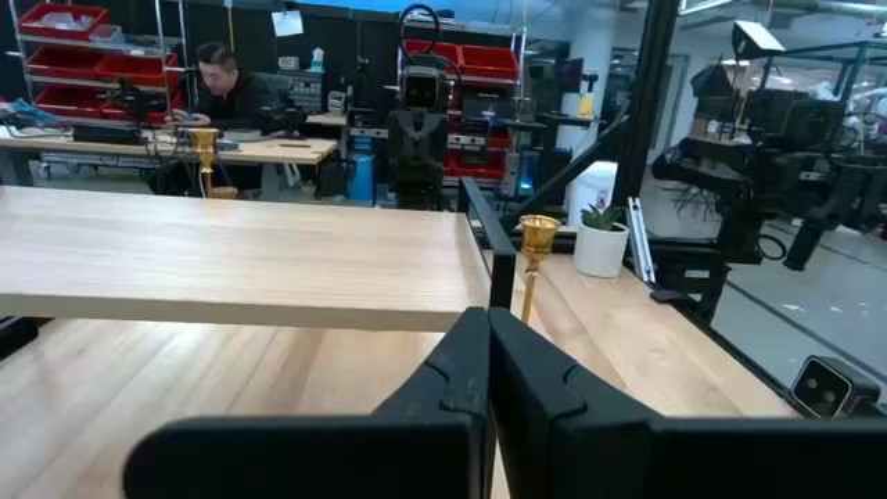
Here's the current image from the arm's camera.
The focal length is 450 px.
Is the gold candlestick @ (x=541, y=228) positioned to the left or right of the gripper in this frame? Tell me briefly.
Should be right.
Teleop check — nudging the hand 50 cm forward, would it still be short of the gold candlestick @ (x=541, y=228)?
No.
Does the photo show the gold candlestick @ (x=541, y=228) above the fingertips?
Yes.
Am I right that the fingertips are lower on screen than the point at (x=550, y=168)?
Yes.
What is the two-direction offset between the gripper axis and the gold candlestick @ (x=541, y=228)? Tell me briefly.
Move the gripper 6.1 cm right and 4.3 cm down.
